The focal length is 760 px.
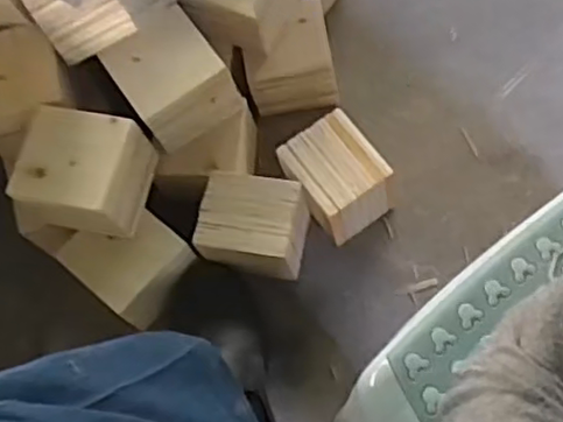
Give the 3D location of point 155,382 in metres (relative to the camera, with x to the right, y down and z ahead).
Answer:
(-0.093, 0.129, 0.581)

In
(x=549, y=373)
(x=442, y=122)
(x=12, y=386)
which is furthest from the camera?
(x=442, y=122)

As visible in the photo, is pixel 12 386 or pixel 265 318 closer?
pixel 12 386

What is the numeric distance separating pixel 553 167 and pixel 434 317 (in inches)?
16.31

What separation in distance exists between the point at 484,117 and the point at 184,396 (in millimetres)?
472

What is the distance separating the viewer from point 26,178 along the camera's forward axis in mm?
749

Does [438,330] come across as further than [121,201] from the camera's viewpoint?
No

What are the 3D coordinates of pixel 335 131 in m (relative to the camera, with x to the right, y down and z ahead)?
(0.056, -0.081, 0.778)

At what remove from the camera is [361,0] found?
3.050ft

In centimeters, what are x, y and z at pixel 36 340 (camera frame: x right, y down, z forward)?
(-25.7, 13.9, 84.4)

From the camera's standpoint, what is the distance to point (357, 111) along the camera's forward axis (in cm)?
89.2

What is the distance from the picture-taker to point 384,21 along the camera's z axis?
36.10 inches

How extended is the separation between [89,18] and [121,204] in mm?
194

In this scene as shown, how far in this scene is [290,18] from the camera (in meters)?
0.87

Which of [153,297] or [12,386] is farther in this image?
[153,297]

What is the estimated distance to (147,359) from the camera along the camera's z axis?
0.59 meters

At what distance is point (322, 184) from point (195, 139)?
152 millimetres

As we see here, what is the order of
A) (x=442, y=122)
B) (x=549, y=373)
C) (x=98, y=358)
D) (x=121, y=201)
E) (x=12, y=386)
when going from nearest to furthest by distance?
(x=549, y=373) → (x=12, y=386) → (x=98, y=358) → (x=121, y=201) → (x=442, y=122)

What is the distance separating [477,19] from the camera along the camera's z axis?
91.3 centimetres

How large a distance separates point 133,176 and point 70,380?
0.29 m

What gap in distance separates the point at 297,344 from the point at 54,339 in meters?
0.26

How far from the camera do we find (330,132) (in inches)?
30.60

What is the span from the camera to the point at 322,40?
34.73 inches
